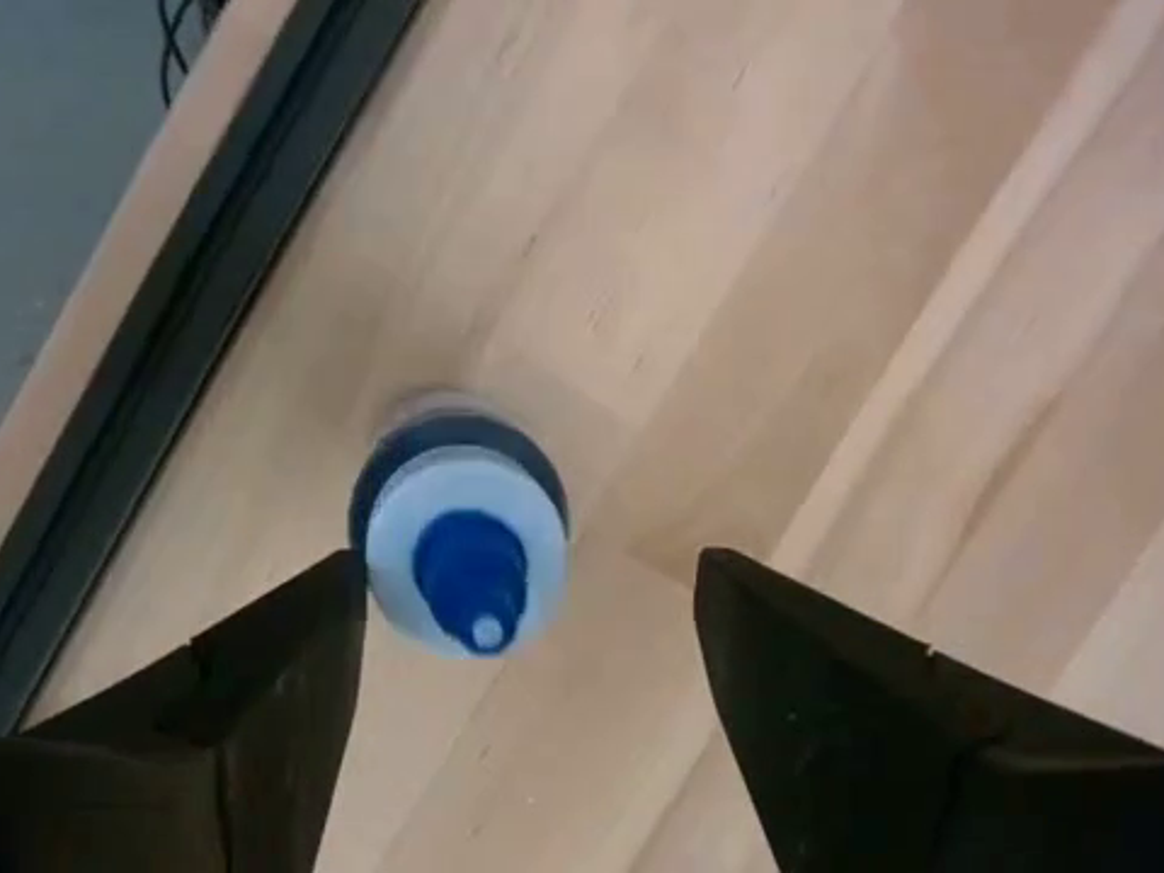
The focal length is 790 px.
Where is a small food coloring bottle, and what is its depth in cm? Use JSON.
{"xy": [461, 527], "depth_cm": 9.5}
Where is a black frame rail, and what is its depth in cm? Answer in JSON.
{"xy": [146, 364], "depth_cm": 16.9}
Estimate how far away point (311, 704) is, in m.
0.077
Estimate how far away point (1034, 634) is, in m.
0.212
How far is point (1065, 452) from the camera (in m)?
0.206
